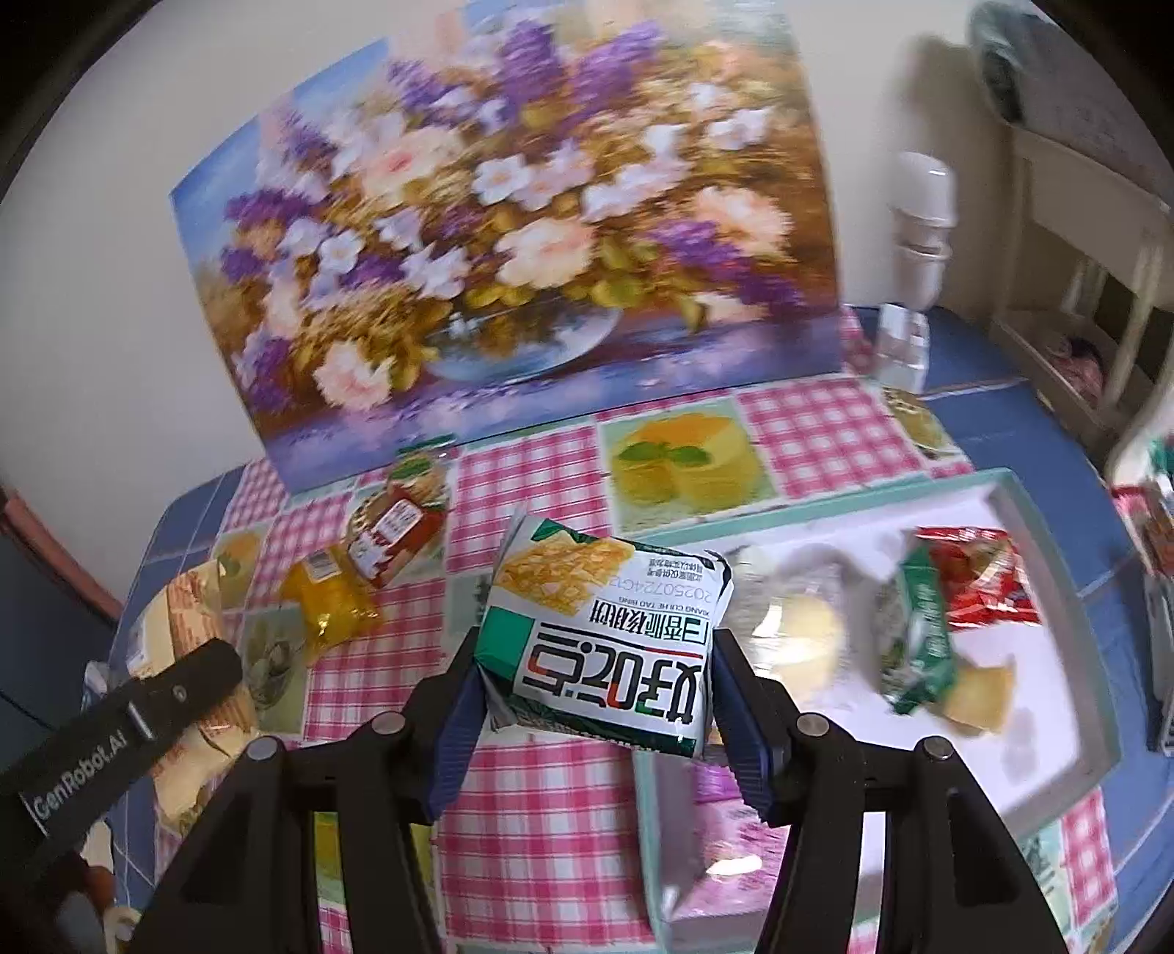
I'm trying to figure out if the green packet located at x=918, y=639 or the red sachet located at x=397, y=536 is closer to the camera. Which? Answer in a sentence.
The green packet is closest.
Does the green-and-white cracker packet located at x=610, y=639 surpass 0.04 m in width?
yes
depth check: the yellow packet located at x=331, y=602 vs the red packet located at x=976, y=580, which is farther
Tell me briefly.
The yellow packet, by depth.
